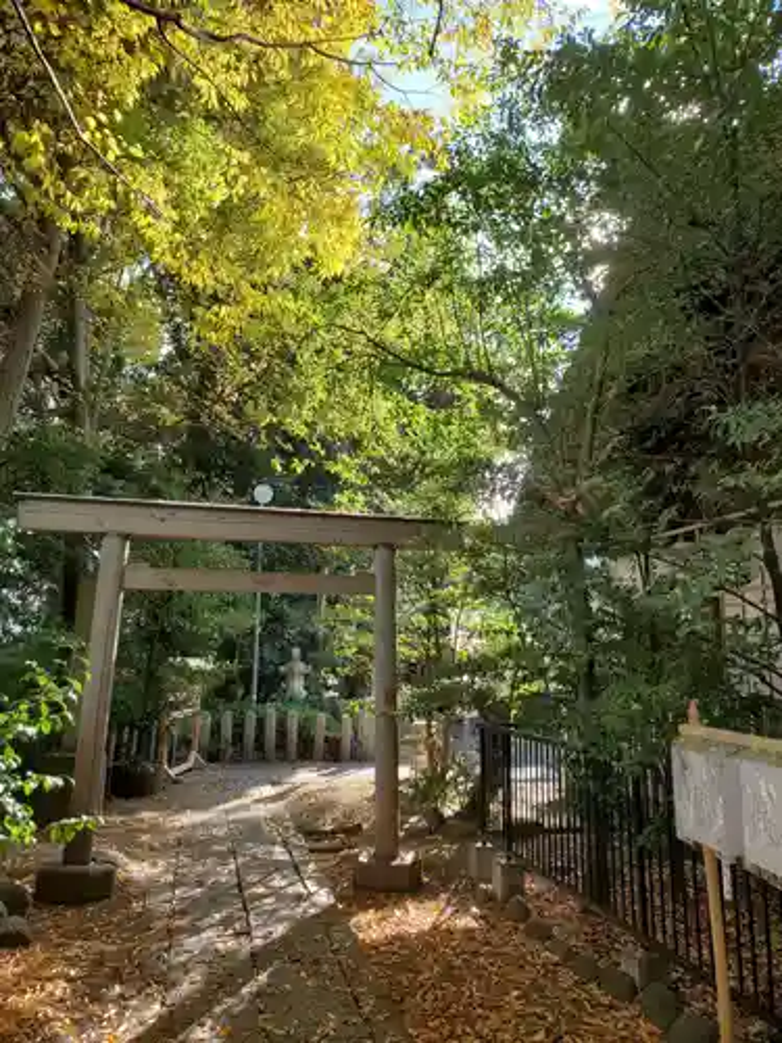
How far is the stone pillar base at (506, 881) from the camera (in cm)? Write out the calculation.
Opposite edges: (502, 854), (502, 902)
Real span ≈ 34.3 cm
Span in pixels = 902 - 854 = 48 px
Focal length ≈ 710 px
Depth = focal length × real span / span in pixels = 710 × 34.3 / 48 = 507.4 cm
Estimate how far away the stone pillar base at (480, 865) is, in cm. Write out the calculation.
Opposite edges: (480, 842), (480, 883)
Real span ≈ 31.8 cm
Span in pixels = 883 - 842 = 41 px
Depth = focal length × real span / span in pixels = 710 × 31.8 / 41 = 550.7 cm
